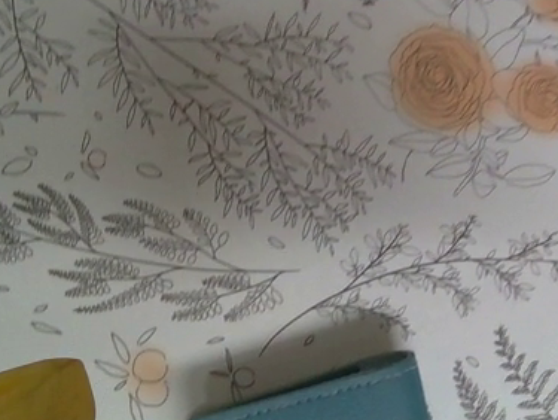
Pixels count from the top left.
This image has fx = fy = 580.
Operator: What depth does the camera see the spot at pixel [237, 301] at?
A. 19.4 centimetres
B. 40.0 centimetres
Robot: A.
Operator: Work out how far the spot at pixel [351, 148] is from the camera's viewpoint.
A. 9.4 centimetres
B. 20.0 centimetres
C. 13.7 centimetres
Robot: B.
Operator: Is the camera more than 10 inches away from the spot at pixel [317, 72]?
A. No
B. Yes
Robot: A.
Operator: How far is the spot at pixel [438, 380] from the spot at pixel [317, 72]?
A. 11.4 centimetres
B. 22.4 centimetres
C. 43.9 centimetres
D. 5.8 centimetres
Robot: A.
